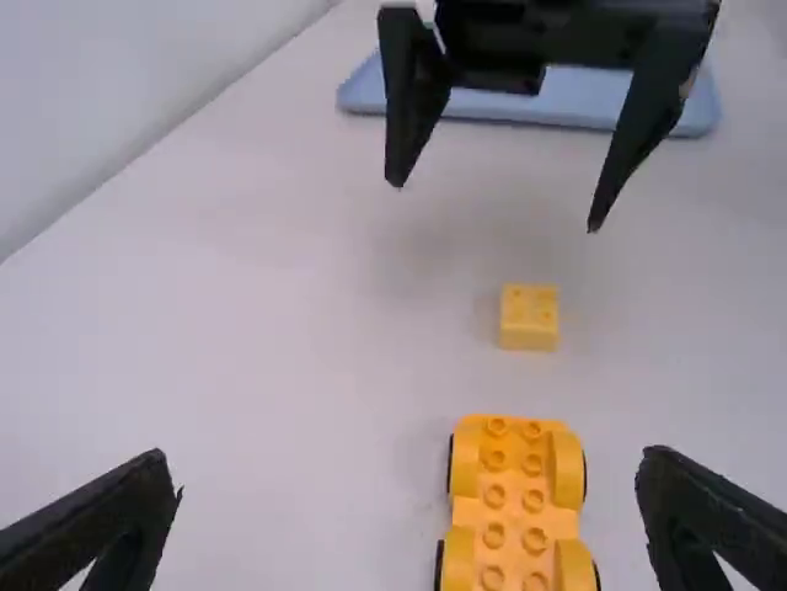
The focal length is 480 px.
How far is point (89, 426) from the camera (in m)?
0.27
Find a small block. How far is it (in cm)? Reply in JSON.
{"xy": [529, 317], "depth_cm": 27.4}
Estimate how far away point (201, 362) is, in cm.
29.5
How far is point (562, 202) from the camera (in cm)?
38.0
